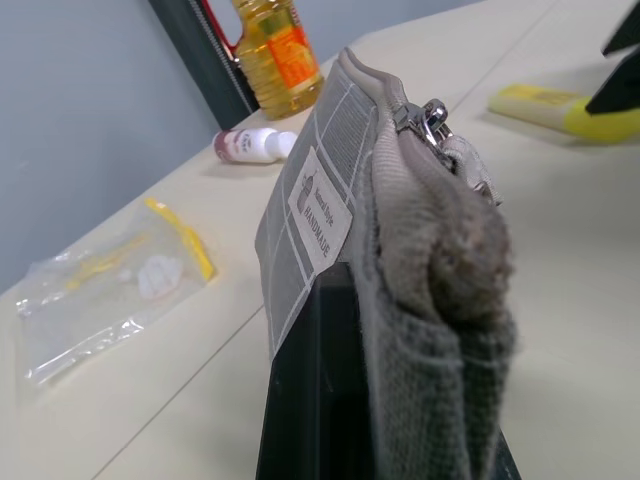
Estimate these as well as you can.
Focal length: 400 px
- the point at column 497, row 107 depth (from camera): 31 centimetres
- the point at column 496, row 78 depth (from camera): 37 centimetres
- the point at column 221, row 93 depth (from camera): 88 centimetres
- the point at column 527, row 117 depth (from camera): 28 centimetres
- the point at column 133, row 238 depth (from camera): 41 centimetres
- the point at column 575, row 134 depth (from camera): 24 centimetres
